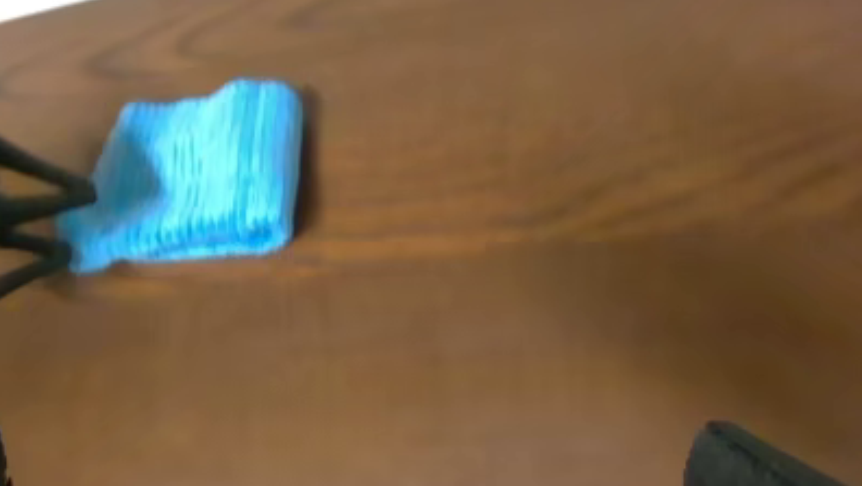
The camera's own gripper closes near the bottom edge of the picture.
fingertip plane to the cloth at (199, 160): 38 cm
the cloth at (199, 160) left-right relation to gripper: left
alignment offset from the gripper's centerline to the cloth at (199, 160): 10 cm left / 10 cm down
